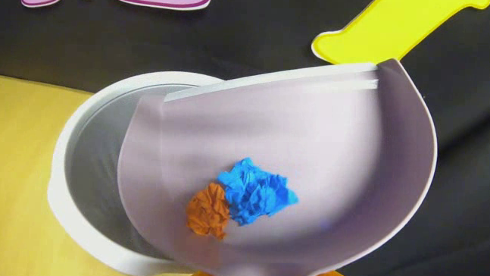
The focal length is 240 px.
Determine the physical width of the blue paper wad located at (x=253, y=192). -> Maybe 4.2 cm.
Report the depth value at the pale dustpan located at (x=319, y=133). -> The pale dustpan located at (x=319, y=133) sits about 16.7 cm away.
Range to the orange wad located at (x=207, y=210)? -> The depth is 16.3 cm.
